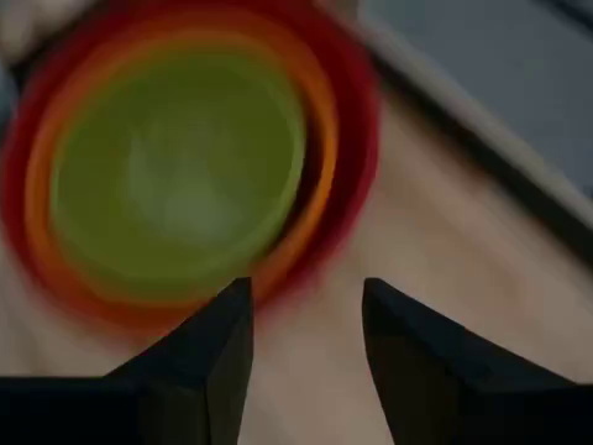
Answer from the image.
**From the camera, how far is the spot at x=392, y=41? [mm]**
I'd say 371 millimeters.

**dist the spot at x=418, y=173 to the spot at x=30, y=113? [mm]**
About 308 millimeters.

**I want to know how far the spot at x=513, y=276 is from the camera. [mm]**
Approximately 307 millimeters.

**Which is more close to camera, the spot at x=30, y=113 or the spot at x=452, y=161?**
The spot at x=30, y=113 is closest.

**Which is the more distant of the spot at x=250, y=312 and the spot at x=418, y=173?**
That would be the spot at x=418, y=173.

